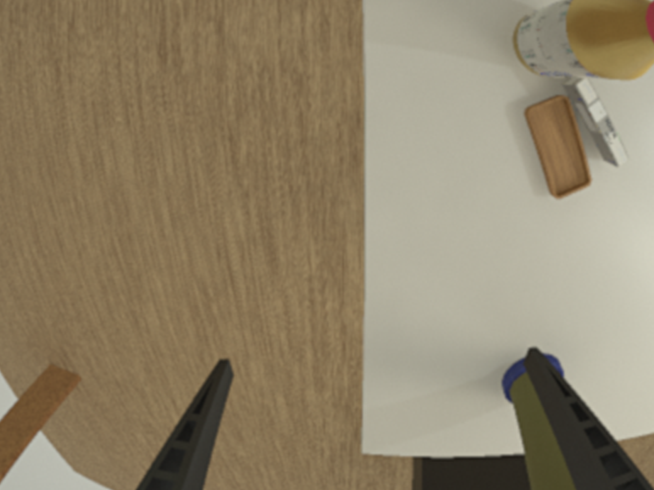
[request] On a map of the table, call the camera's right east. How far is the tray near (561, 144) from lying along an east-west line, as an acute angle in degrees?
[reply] 61
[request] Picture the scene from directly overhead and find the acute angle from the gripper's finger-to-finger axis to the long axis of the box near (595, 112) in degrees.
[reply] 50
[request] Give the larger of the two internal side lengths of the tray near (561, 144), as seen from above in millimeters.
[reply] 92
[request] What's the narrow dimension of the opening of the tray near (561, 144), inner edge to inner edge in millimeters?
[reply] 42
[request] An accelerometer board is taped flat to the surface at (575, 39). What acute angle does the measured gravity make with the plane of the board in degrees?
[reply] 1
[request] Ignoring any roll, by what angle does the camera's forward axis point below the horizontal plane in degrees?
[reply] 62
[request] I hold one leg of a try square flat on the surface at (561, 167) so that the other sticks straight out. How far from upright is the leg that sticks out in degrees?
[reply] 0
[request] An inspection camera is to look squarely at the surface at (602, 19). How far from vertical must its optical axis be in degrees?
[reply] 64
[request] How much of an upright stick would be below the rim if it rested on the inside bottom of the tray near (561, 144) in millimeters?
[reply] 8
